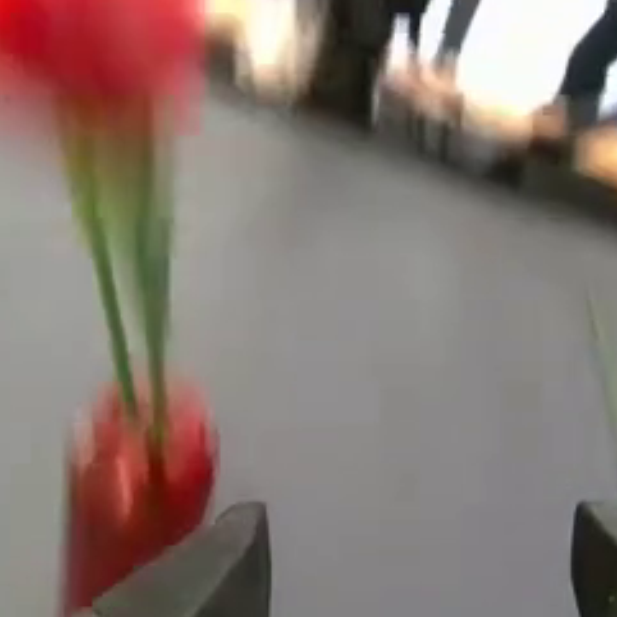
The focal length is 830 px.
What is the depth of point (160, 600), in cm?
7.6
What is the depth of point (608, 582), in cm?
9.3
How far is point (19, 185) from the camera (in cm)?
51.5
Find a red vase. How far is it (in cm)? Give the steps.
Position in the image: (142, 490)
Endpoints: (68, 499), (209, 506)
Size in the image = √((209 − 68)² + (506 − 499)²) = 141 px
Real size ≈ 4.7 cm
Depth = focal length × real size / size in the image = 830 × 4.7 / 141 = 27.7 cm
